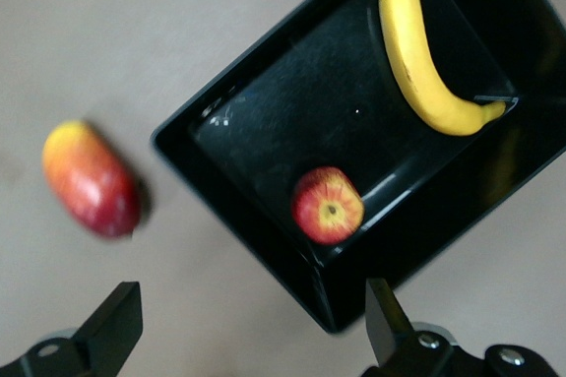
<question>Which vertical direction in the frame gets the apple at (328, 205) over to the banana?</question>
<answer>up</answer>
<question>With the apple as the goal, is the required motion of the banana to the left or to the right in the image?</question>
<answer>left</answer>
